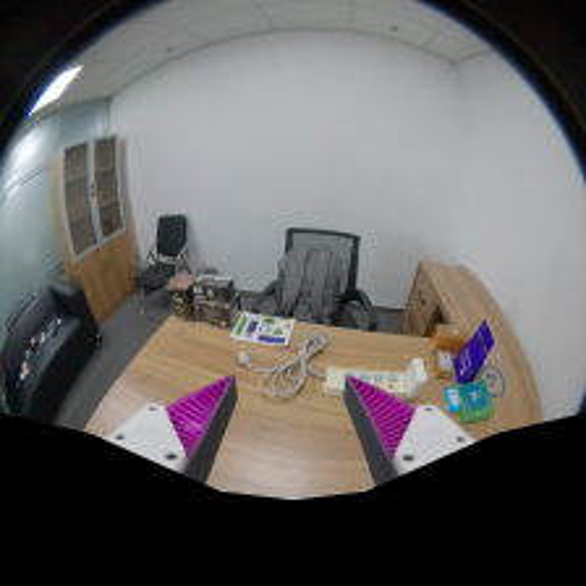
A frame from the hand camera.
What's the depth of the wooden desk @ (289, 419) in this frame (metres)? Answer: The wooden desk @ (289, 419) has a depth from the camera of 0.494 m.
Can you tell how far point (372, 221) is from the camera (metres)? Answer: The estimated depth of point (372, 221) from the camera is 1.576 m.
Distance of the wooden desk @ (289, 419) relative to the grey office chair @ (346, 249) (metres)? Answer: The grey office chair @ (346, 249) and the wooden desk @ (289, 419) sit about 0.946 m from each other.
